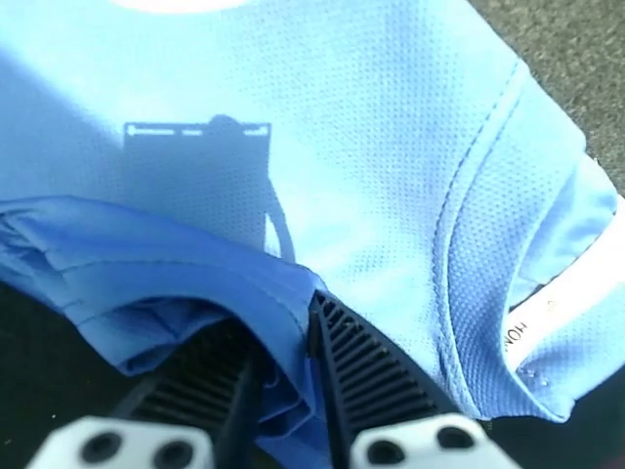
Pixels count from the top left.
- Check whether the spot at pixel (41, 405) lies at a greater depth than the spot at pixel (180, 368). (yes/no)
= yes
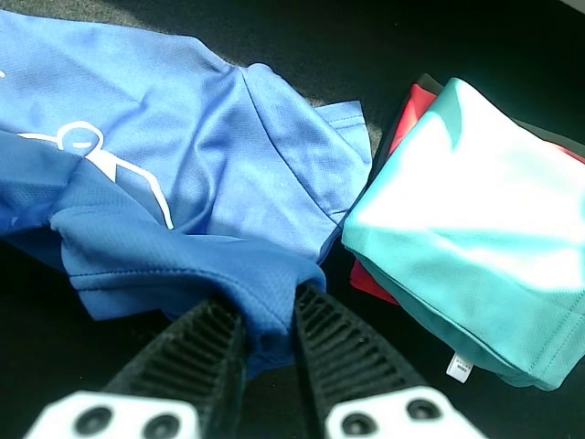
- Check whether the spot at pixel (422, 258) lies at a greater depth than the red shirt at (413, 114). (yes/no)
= no
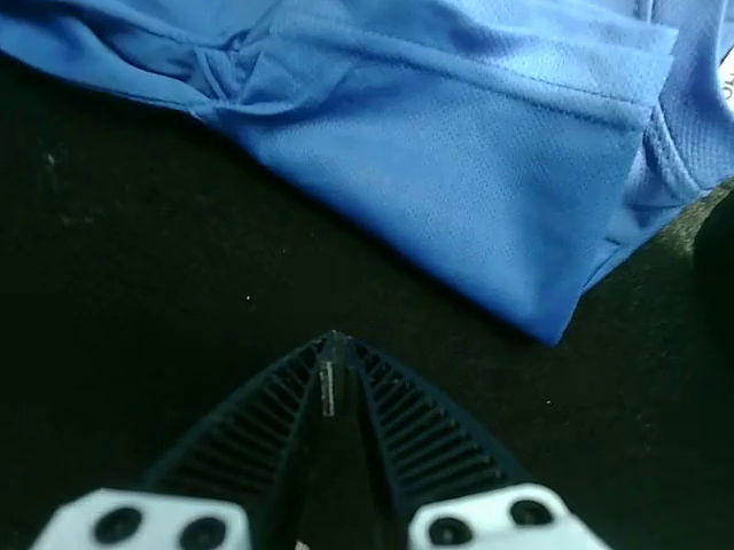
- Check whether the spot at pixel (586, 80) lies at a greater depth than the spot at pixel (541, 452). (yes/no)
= no
